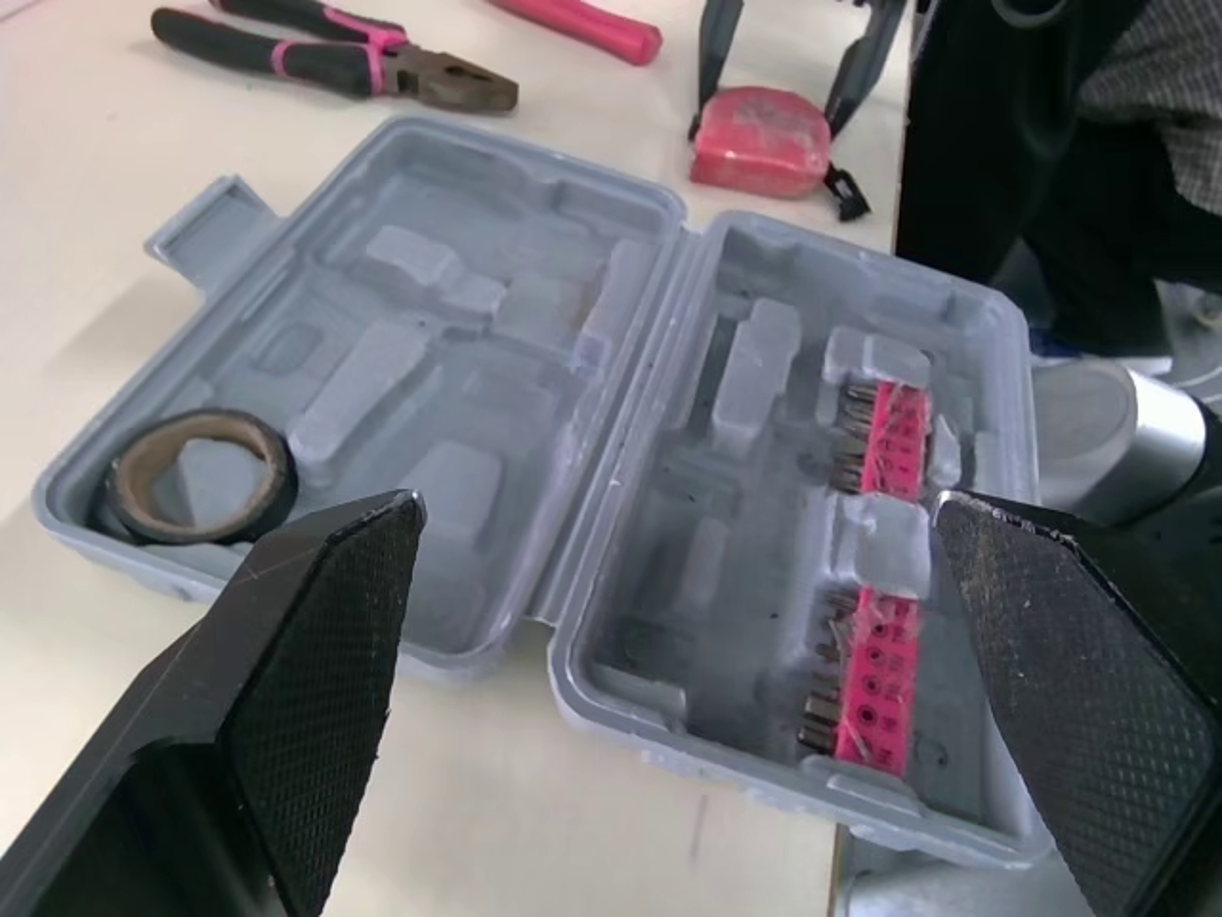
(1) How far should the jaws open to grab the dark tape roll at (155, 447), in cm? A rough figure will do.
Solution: 5 centimetres.
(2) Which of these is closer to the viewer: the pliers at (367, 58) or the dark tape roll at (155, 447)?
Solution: The dark tape roll.
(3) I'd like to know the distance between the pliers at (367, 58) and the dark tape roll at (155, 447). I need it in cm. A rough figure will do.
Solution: 21 centimetres.
